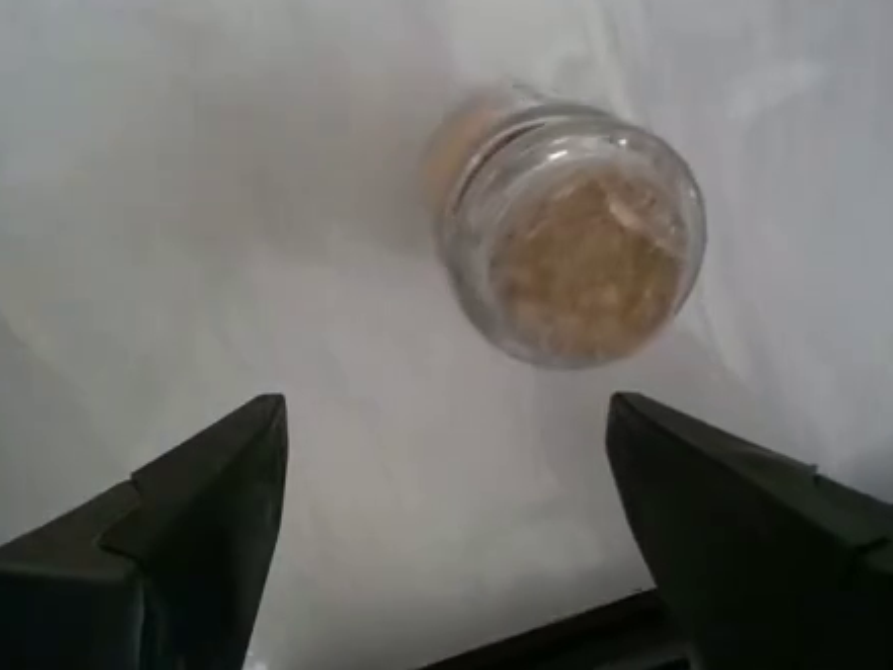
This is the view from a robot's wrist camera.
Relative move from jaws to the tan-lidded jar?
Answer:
Right 0.5 in, then up 1.5 in, then back 0.2 in.
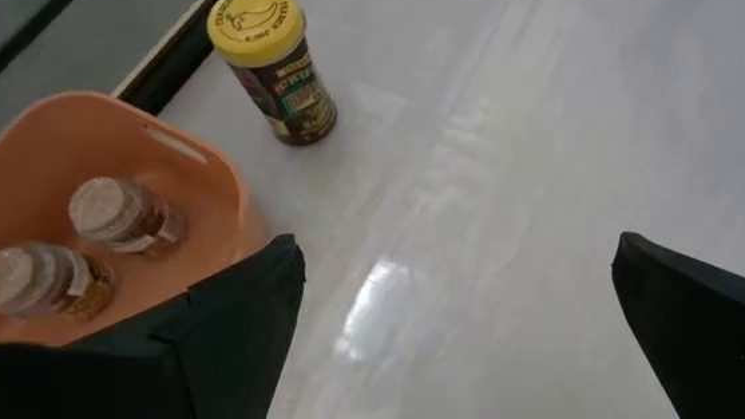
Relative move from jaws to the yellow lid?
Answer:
Left 3.8 in, then up 2.2 in, then forward 5.7 in.
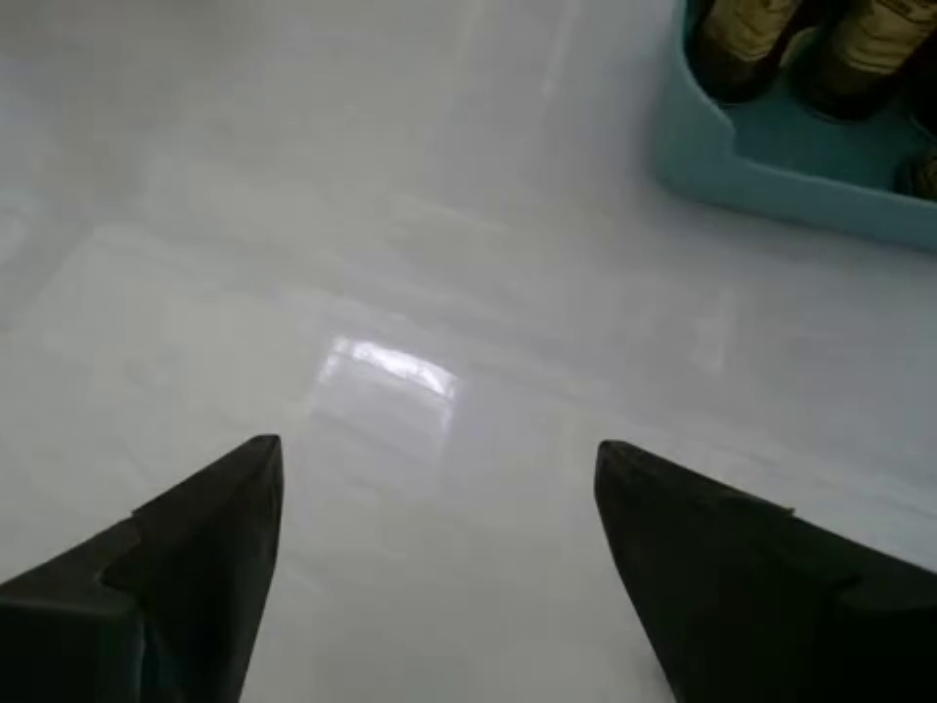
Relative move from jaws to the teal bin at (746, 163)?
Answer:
Right 5.6 in, then up 1.5 in, then forward 7.0 in.
